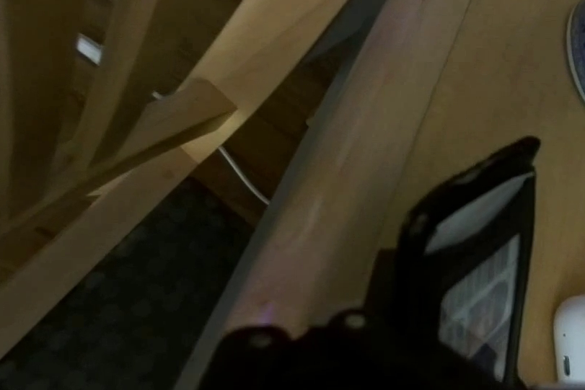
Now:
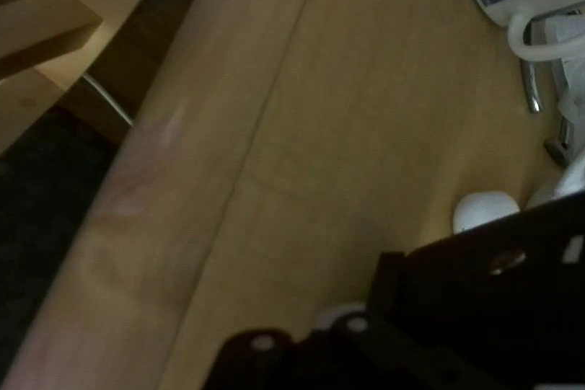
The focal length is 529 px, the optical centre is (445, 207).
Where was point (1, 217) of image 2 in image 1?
[137, 277]
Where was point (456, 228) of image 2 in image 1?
[556, 335]
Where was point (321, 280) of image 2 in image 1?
hidden
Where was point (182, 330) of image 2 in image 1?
out of view
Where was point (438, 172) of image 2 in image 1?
[540, 272]
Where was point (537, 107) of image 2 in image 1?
out of view
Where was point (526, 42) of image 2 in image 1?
out of view
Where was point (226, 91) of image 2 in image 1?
[351, 205]
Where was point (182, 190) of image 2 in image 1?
[307, 301]
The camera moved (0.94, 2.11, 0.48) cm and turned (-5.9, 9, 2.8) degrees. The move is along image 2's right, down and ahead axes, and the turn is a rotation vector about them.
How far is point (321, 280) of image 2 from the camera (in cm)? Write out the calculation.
Match in image 1: hidden, so can't triangulate
Estimated depth ≈ 19.8 cm
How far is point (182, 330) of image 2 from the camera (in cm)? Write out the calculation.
Match in image 1: out of view, so can't triangulate
Estimated depth ≈ 15.4 cm
